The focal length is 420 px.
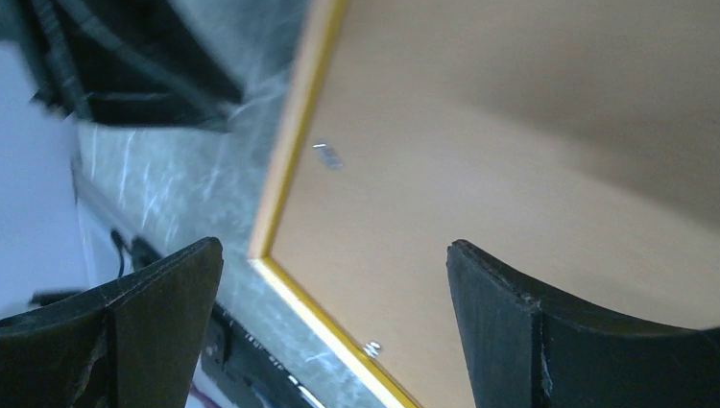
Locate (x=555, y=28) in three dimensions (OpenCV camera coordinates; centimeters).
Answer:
(8.4, -7.5, 17.8)

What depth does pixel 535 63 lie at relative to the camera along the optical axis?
0.187m

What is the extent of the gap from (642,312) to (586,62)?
0.113m

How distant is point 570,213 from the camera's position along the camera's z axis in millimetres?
196

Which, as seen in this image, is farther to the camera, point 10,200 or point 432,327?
point 10,200

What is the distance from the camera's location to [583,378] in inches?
2.53

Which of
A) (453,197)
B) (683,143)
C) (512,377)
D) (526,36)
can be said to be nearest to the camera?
(512,377)

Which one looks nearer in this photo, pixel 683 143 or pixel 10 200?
pixel 683 143

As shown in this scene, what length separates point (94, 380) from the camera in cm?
7.5

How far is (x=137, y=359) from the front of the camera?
9.0 centimetres

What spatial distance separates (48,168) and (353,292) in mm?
549

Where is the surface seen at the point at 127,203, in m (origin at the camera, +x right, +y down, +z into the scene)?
(-0.302, -0.001, 0.530)

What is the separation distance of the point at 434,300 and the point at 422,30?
15.5 centimetres

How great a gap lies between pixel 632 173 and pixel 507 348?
12.4 cm

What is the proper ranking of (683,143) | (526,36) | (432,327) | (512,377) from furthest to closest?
(432,327)
(526,36)
(683,143)
(512,377)

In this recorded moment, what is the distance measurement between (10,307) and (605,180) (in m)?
0.827

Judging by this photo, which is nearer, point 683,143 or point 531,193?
point 683,143

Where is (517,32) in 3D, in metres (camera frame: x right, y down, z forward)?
(0.071, -0.078, 0.187)

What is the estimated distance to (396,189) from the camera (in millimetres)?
253

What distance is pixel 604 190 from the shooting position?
18.5cm

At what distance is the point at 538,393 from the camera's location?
8.0 cm

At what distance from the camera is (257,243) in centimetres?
33.6

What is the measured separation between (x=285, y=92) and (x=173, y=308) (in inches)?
8.33
